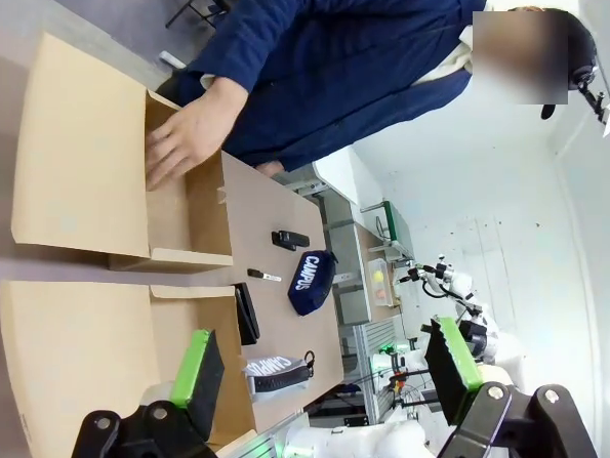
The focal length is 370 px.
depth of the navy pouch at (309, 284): 96.9 centimeters
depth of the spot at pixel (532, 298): 299.0 centimeters
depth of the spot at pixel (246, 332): 69.4 centimeters
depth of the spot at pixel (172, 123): 47.7 centimeters
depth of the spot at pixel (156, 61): 171.4 centimeters
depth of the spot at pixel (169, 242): 58.3 centimeters
